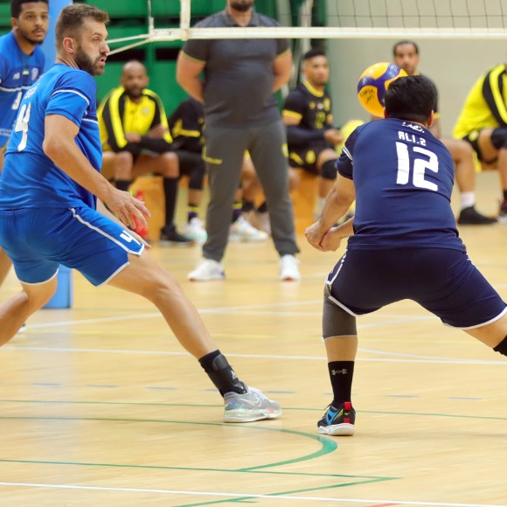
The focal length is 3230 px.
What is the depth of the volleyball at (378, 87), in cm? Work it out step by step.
Opposite edges: (395, 63), (368, 112)
True size ≈ 19.8 cm
Apparent size = sqrt((395 - 368)^2 + (112 - 63)^2) = 56 px
Distance = focal length * true size / apparent size = 3230 * 19.8 / 56 = 1142.0 cm
